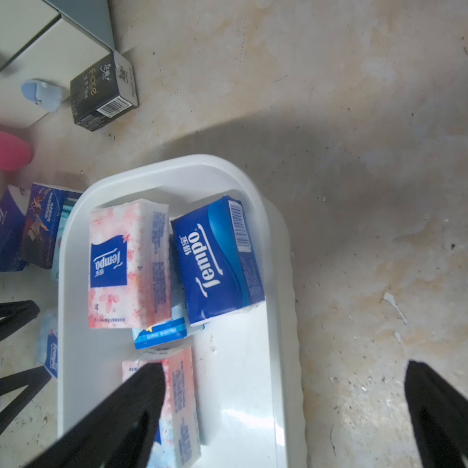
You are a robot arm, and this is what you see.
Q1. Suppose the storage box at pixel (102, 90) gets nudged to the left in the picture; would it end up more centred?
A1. No

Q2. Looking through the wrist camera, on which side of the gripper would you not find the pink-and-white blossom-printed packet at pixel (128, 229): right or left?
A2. Right

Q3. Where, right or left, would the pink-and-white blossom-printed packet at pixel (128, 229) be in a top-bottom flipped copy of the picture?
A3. Left

